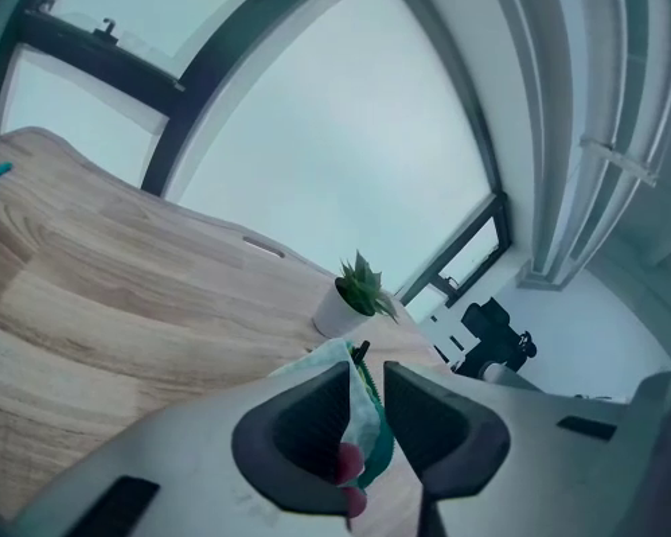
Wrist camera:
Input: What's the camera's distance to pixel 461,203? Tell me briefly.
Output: Pixel 461,203 is at a depth of 1.23 m.
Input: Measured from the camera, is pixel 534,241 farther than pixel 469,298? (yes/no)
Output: No.
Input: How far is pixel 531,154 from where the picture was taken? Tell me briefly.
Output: In this image, the depth of pixel 531,154 is roughly 0.67 m.
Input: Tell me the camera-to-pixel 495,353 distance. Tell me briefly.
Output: From the lens, pixel 495,353 is about 1.51 m away.
